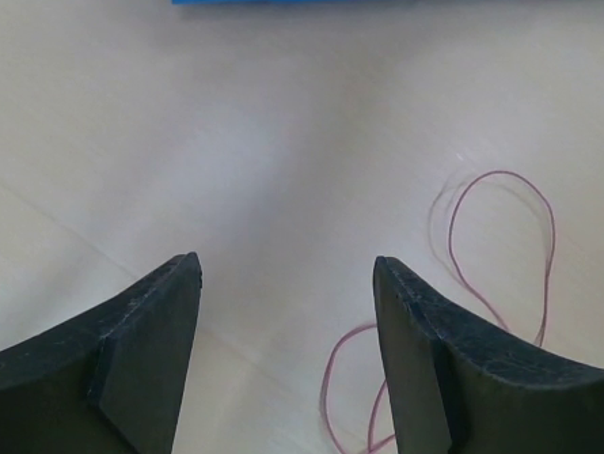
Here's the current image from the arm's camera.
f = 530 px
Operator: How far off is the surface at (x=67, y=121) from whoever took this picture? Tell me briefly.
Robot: Approximately 8.6 inches.
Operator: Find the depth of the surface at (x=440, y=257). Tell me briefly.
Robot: Estimated at 9.9 inches.
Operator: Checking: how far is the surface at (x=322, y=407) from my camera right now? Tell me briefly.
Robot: 9.1 inches or so.
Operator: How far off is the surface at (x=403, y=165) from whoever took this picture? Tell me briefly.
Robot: I'd estimate 9.9 inches.
